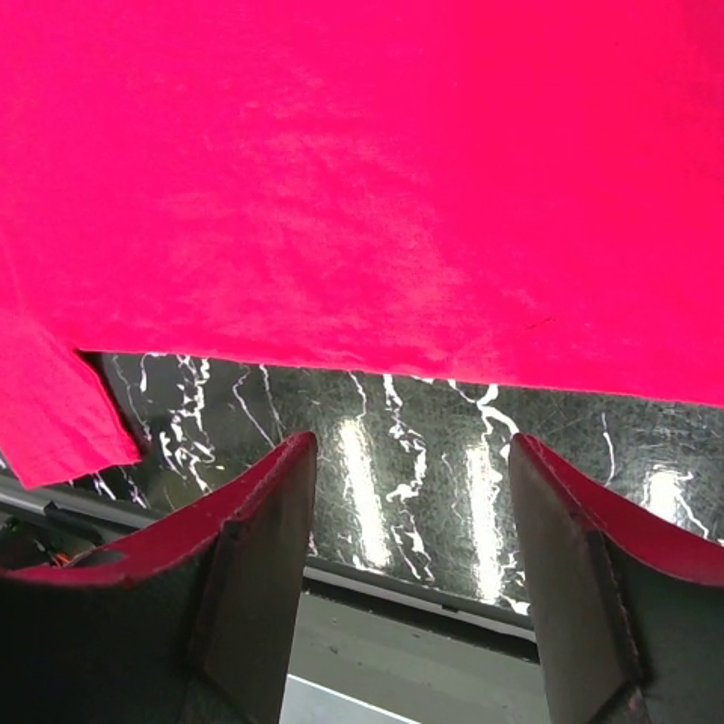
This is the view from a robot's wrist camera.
Q: What is the current distance between the fingertips and the red cloth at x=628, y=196? Round it. Use a full sentence.
A: From the end effector fingertips to the red cloth it is 5 in.
